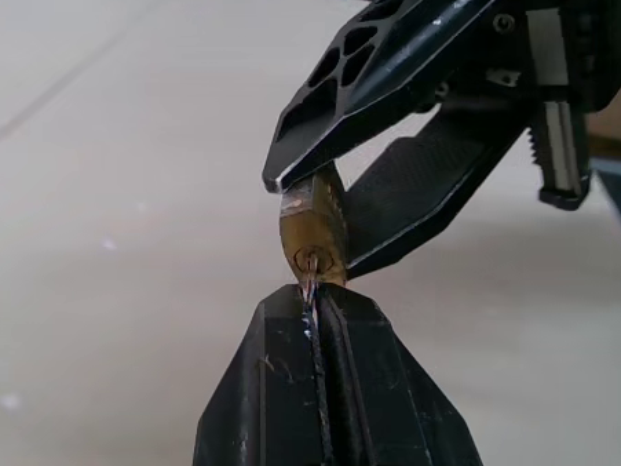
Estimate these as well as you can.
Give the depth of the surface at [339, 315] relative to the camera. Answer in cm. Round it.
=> 8 centimetres
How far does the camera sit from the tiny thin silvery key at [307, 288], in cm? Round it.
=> 9 centimetres
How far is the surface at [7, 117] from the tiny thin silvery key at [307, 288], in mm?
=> 313 millimetres
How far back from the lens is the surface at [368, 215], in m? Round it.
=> 0.13 metres
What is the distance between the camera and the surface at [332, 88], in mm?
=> 116 millimetres
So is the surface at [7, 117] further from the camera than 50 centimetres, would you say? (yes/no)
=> no
